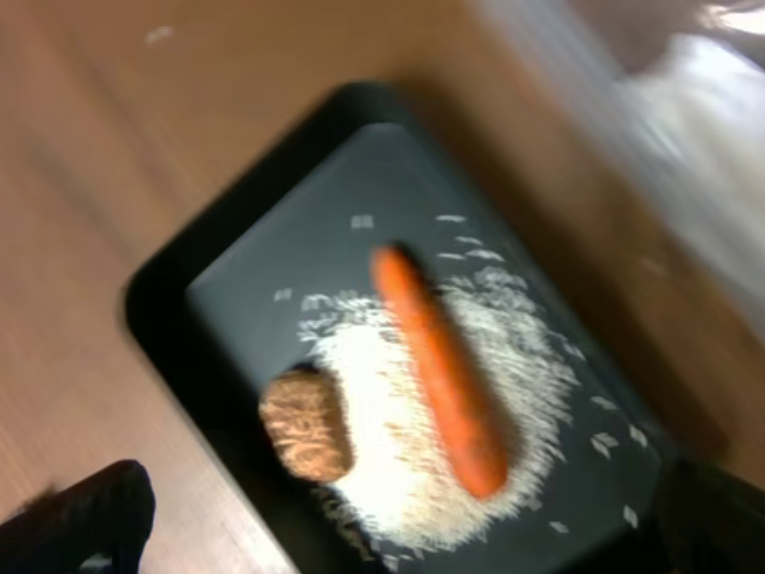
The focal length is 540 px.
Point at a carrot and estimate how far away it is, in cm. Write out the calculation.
Pixel: (454, 387)
Endpoints: (393, 247), (494, 492)
Apparent size = sqrt((494 - 393)^2 + (492 - 247)^2) = 265 px
Physical size: about 13.2 cm
Distance = focal length * physical size / apparent size = 540 * 13.2 / 265 = 26.9 cm
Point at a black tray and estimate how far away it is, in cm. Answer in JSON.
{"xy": [359, 165], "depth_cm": 29.0}
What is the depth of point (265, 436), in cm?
30.9
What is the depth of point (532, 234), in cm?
27.6
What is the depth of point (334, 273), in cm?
29.5
